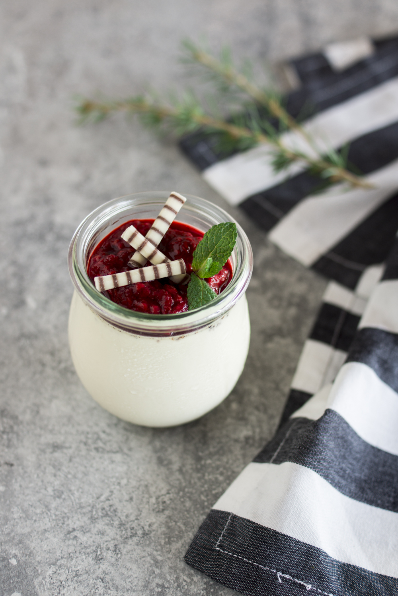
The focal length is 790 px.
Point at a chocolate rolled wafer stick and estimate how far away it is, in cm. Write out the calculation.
Pixel: (140, 275)
Opposite edges: (95, 283), (184, 266)
Size in pixels = √((184 - 95)² + (283 - 266)²) = 91 px
Physical size ≈ 3.2 cm
Distance = focal length × physical size / size in pixels = 790 × 3.2 / 91 = 27.8 cm
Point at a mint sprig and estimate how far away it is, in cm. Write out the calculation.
Pixel: (210, 262)
Opposite edges: (190, 310), (227, 221)
Size in pixels = √((227 - 190)² + (310 - 221)²) = 96 px
Physical size ≈ 3.4 cm
Distance = focal length × physical size / size in pixels = 790 × 3.4 / 96 = 28.0 cm
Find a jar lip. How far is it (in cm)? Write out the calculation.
Pixel: (145, 318)
Opposite edges: (68, 253), (247, 282)
Size in pixels = √((247 - 68)² + (282 - 253)²) = 181 px
Physical size ≈ 6.6 cm
Distance = focal length × physical size / size in pixels = 790 × 6.6 / 181 = 28.8 cm
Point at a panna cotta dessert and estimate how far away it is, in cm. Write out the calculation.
Pixel: (158, 308)
Opposite edges: (158, 192), (160, 426)
Size in pixels = √((160 - 158)² + (426 - 192)²) = 234 px
Physical size ≈ 8.8 cm
Distance = focal length × physical size / size in pixels = 790 × 8.8 / 234 = 29.7 cm
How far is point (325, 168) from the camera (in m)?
0.422
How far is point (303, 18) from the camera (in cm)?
54.3
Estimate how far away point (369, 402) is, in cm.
33.3
